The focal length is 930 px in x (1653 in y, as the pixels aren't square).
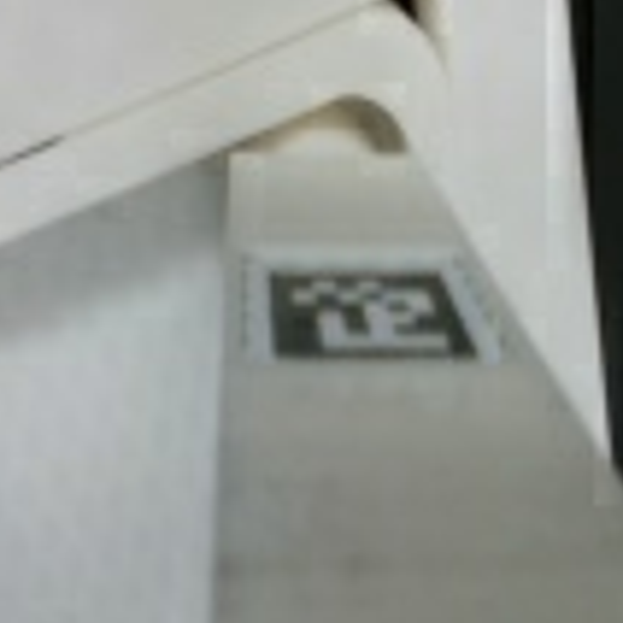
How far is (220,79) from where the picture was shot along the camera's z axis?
150 mm

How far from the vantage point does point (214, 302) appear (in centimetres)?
18.3

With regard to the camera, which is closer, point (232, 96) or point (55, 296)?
point (232, 96)

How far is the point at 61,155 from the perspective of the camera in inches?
5.91

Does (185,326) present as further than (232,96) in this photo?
Yes

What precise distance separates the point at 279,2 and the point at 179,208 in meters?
0.040

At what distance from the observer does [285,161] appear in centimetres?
15.4

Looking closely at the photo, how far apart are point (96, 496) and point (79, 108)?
0.179 feet

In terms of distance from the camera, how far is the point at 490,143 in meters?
0.155

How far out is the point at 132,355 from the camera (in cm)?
18.3

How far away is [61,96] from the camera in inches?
5.84

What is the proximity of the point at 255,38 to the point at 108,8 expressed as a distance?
23mm

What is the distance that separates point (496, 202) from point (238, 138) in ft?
0.144

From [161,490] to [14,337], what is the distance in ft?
0.109

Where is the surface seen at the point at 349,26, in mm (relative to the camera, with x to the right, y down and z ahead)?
(6, -26, 150)

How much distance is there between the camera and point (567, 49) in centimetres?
15.3

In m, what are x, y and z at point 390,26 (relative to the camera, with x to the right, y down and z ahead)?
(0.013, -0.026, 0.149)

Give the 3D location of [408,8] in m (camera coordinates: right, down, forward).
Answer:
(0.016, -0.028, 0.153)

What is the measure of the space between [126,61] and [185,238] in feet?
0.115

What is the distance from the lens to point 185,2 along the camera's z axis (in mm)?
148
